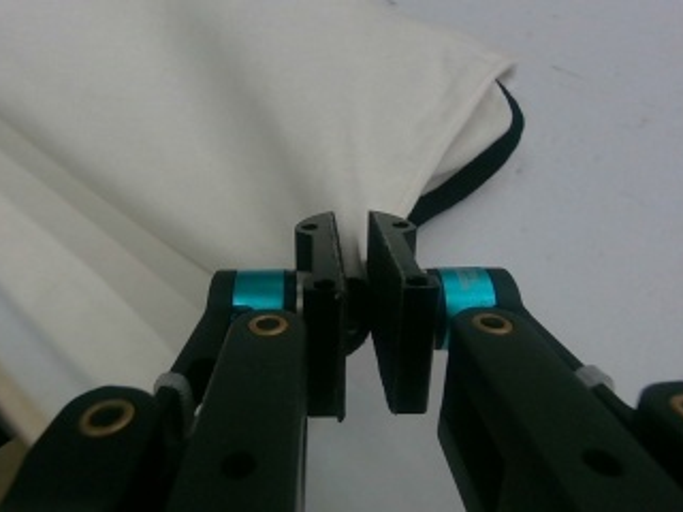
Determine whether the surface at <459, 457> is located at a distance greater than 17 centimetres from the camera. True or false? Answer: false
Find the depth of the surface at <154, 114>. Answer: ~0.167 metres
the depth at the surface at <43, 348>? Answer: ~0.138 metres
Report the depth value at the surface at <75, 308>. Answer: ~0.146 metres
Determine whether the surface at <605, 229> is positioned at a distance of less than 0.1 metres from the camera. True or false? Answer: false
